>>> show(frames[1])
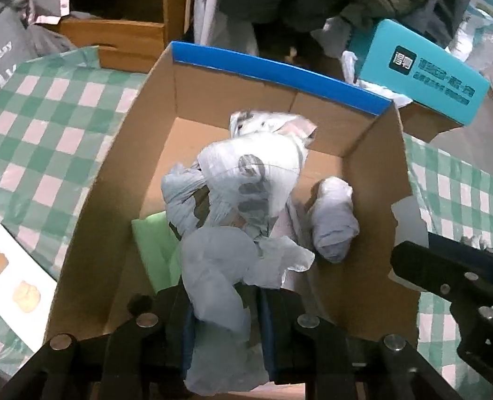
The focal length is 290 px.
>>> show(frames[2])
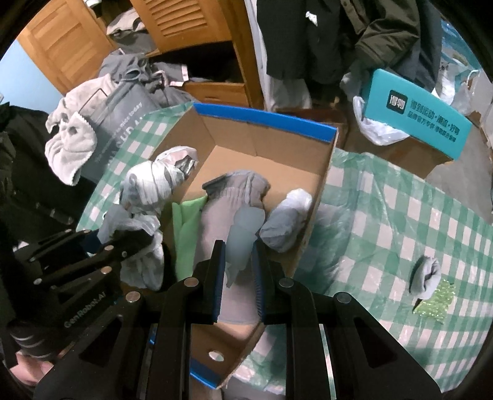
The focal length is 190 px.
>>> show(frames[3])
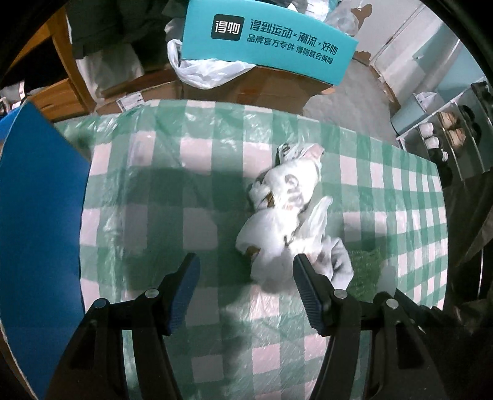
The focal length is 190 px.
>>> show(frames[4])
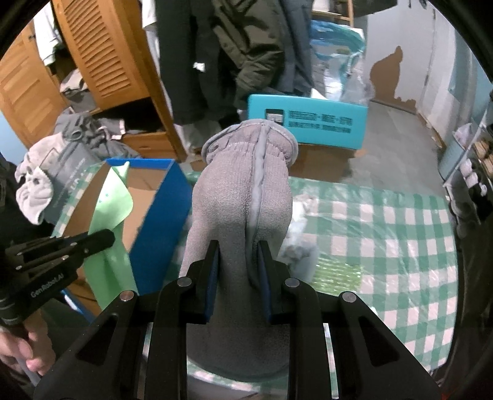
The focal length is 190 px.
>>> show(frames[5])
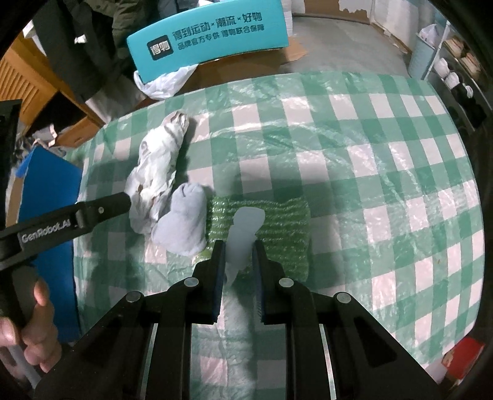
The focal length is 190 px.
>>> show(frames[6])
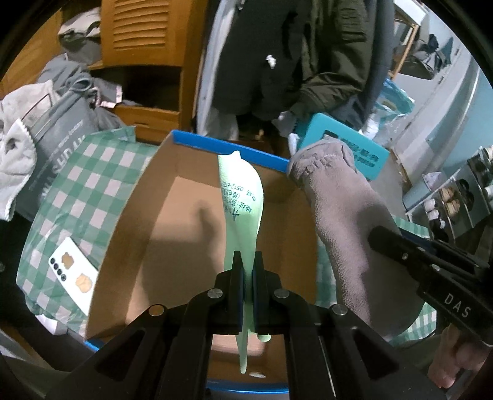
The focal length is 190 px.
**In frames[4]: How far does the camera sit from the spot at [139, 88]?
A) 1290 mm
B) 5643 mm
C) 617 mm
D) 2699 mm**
C

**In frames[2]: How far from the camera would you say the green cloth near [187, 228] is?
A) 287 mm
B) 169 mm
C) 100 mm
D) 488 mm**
A

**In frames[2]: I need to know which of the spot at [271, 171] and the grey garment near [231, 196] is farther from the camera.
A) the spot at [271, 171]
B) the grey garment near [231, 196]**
A

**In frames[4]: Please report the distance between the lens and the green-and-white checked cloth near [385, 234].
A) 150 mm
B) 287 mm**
B

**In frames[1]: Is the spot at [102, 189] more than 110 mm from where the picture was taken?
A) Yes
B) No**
A

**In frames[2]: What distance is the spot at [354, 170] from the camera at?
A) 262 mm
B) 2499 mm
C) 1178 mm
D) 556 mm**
A

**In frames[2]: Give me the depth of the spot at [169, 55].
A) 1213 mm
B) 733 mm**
B

